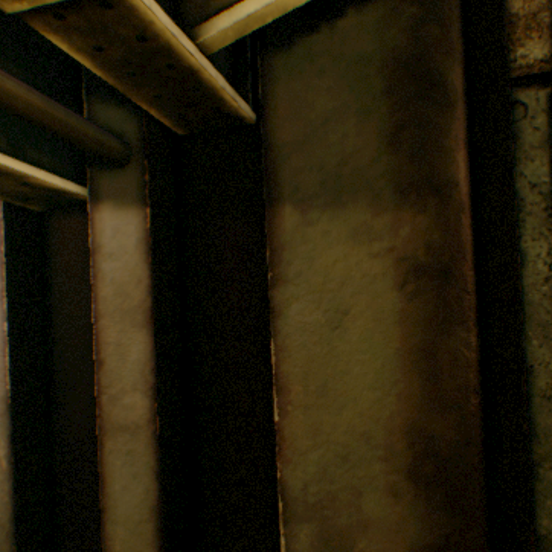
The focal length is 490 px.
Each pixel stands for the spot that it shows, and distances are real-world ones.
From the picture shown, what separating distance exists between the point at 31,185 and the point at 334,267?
237 cm

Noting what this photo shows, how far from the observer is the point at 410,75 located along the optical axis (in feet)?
10.8

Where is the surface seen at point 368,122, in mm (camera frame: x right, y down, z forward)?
(641, -998, 3353)

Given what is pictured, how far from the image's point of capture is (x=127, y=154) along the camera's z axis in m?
3.91

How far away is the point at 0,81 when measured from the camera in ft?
9.69

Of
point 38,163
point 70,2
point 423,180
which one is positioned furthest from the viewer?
point 38,163

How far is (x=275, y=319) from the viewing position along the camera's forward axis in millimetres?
3417

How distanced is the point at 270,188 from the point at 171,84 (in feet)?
2.96

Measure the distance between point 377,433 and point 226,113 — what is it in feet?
8.47

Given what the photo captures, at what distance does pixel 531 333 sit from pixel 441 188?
4.59 feet

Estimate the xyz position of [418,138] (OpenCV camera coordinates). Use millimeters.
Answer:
(952, -880, 3224)

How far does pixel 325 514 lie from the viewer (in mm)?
3118

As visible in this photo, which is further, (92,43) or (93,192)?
(93,192)

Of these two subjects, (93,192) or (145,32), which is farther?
(93,192)

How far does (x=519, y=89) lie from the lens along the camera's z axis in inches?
152

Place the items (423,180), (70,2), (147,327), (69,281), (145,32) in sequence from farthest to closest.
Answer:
(69,281)
(147,327)
(423,180)
(145,32)
(70,2)

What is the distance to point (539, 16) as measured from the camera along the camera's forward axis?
382 centimetres

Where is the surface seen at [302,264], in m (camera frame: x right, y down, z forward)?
(0.21, -0.06, 3.40)

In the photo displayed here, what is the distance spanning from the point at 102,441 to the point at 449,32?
3.83 metres

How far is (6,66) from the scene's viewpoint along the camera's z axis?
3926 mm

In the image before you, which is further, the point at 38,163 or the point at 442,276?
the point at 38,163

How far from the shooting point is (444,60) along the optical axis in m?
3.32

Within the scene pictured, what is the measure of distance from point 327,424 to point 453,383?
2.91 feet
